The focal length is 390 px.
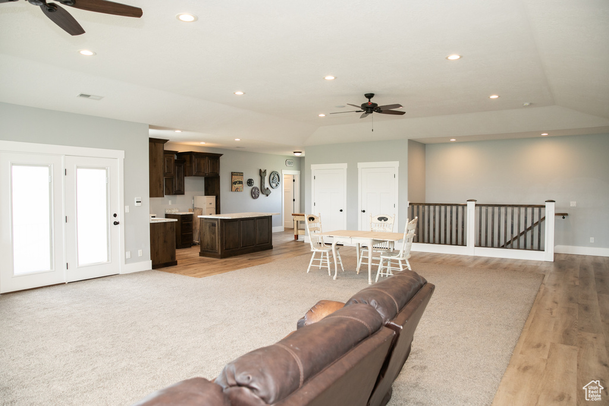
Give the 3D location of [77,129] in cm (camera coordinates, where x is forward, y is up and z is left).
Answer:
(589, 111, 343)

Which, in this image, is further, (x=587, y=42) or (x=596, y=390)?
(x=587, y=42)

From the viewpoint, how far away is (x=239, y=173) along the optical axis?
11.7 m

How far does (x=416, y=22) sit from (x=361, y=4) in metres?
0.63

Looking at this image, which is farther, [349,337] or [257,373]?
[349,337]

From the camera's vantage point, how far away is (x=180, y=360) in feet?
10.4

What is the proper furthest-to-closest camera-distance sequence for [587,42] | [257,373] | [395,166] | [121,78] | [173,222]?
1. [395,166]
2. [173,222]
3. [121,78]
4. [587,42]
5. [257,373]

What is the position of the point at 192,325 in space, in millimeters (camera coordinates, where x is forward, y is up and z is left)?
(4000, -1258, 1151)

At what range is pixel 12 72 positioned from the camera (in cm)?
449

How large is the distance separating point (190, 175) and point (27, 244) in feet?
16.4

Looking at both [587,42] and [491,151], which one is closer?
[587,42]

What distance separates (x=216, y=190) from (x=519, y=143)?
7.79 m

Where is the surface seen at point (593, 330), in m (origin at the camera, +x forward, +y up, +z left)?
(3.83, -1.26, -2.84)

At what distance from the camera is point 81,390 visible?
2717mm

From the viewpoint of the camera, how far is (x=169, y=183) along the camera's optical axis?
392 inches

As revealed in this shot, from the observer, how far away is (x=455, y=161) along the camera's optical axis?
32.1ft

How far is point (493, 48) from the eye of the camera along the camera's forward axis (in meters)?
3.91

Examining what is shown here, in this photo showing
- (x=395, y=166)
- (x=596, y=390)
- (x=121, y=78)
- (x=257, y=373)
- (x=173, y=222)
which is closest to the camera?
(x=257, y=373)

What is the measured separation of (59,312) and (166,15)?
3.48 m

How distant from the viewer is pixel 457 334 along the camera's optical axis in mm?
3730

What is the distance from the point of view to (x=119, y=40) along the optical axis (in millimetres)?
3715

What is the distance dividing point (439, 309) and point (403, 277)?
248 centimetres

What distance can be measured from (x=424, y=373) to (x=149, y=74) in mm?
4464
